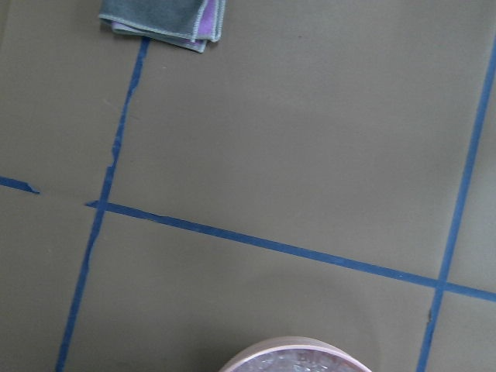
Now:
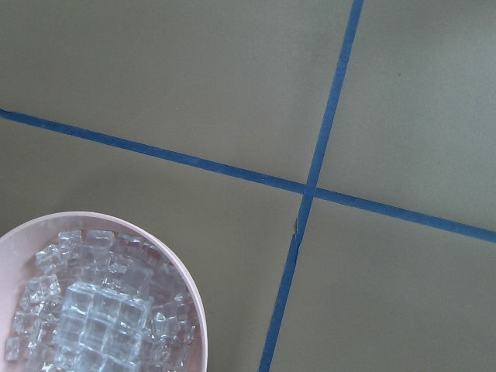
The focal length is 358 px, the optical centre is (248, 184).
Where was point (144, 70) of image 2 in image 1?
[290, 177]
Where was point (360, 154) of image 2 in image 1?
[483, 253]
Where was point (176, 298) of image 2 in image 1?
out of view
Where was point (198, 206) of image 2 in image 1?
[345, 301]
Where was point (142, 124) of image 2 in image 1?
[291, 228]
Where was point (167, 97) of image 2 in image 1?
[313, 203]
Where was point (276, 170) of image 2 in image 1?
[412, 268]
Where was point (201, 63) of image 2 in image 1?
[342, 172]
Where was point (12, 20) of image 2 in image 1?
[155, 126]
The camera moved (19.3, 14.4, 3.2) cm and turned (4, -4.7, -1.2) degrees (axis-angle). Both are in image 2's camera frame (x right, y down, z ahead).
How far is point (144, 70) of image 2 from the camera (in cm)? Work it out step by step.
Same point in image 1: (290, 177)
Lens distortion: small
Without the rotation = (290, 177) rotated by (-4, 4.7, 1.2) degrees = (320, 203)
Shift in x = 320 − 144 = 176 px
Pixels from centre = 320 − 248 = 72 px
Depth = (focal length × move right − pixels from centre × move ahead) / shift = (358 × 19.3 − 72 × 3.2) / 176 = (6909.4 − 230.4) / 176 = 6679 / 176 = 37.9 cm
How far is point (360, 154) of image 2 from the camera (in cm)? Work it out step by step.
Same point in image 1: (483, 253)
Lens distortion: small
Without the rotation = (483, 253) rotated by (-4, 4.7, 1.2) degrees = (530, 290)
Shift in x = 530 − 360 = 170 px
Pixels from centre = 530 − 248 = 282 px
Depth = (focal length × move right − pixels from centre × move ahead) / shift = (358 × 19.3 − 282 × 3.2) / 170 = (6909.4 − 902.4) / 170 = 6007 / 170 = 35.3 cm
